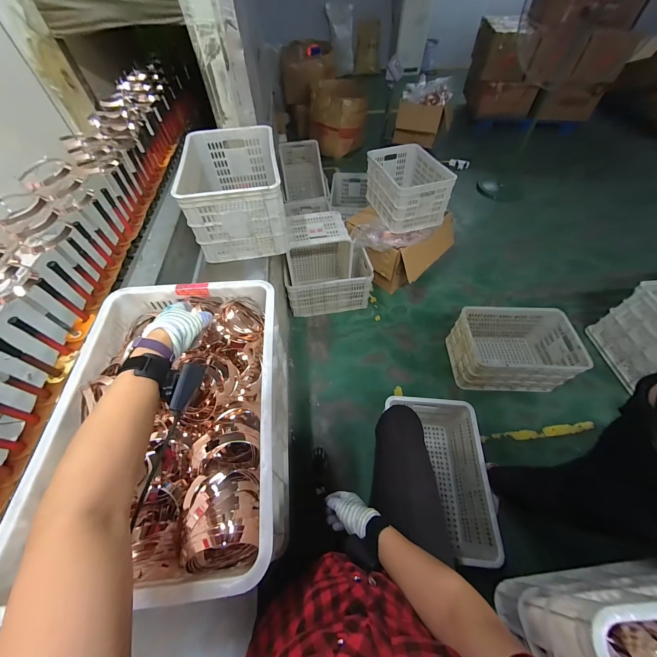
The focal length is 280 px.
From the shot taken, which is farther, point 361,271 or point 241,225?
point 361,271

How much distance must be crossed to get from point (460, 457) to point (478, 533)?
267 mm

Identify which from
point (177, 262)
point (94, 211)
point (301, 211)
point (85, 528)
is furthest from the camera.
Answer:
point (301, 211)

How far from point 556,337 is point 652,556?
1084mm

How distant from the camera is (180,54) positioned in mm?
1508

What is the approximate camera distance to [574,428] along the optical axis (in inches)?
54.52

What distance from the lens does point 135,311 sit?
660 mm

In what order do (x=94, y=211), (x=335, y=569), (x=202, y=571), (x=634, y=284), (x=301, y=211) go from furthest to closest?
(x=301, y=211) > (x=634, y=284) > (x=94, y=211) > (x=335, y=569) > (x=202, y=571)

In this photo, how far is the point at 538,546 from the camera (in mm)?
985

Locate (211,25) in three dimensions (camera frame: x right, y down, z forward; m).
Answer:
(-0.423, -1.100, 1.005)

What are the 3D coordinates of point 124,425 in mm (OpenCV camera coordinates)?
(-220, 105, 298)

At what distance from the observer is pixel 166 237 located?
0.952 m

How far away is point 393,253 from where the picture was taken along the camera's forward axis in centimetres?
165.1

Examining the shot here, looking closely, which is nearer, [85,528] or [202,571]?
[85,528]

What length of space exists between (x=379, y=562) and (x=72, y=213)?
1.041 m

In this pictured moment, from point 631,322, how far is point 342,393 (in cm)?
150.9

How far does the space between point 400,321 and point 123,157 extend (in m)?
1.552

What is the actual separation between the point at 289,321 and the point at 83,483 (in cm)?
152.8

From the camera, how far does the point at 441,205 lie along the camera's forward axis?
1.600 metres

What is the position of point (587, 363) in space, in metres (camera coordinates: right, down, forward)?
(1.202, 0.163, 1.283)

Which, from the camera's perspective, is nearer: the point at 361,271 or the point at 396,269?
the point at 396,269

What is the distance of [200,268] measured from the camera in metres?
1.114

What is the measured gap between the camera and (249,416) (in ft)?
1.826
